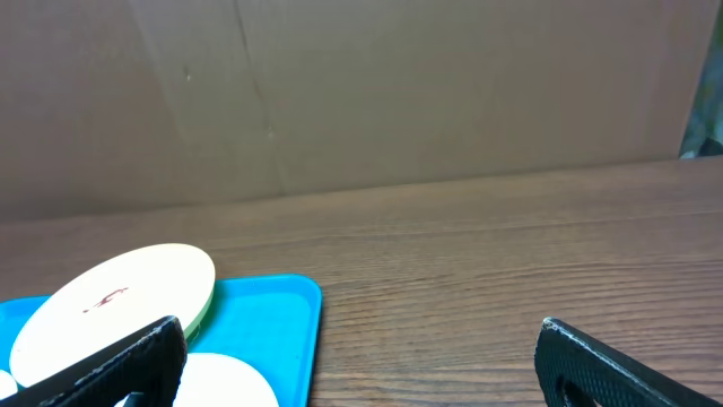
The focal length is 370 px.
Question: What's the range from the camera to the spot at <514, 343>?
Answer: Around 30.6 cm

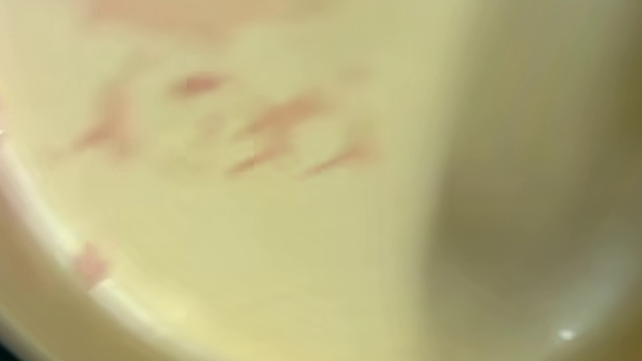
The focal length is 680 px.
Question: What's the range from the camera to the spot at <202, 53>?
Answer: Around 14.7 cm

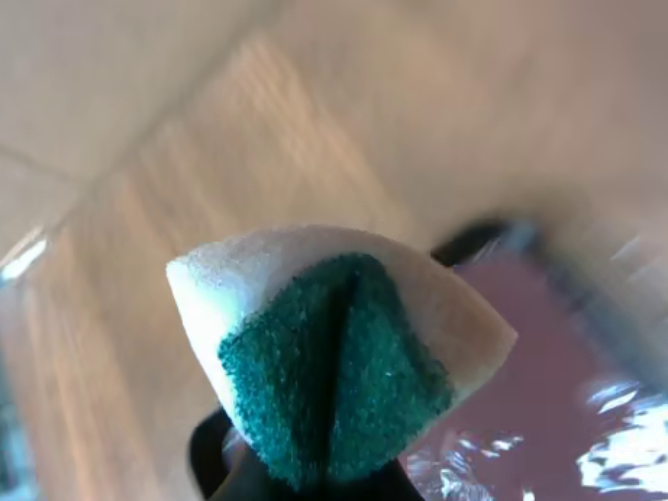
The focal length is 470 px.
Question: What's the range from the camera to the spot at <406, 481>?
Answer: Around 6.2 cm

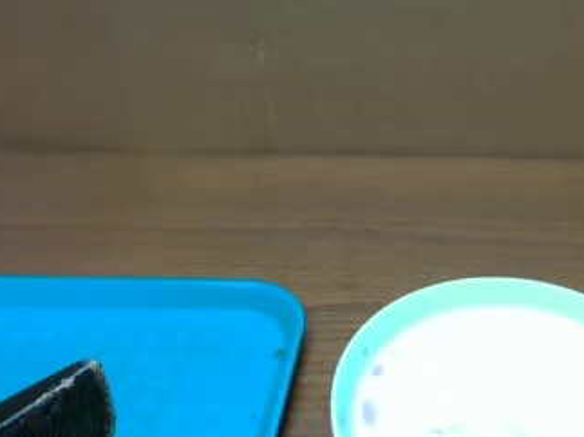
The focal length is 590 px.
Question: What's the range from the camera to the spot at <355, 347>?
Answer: Around 32.7 cm

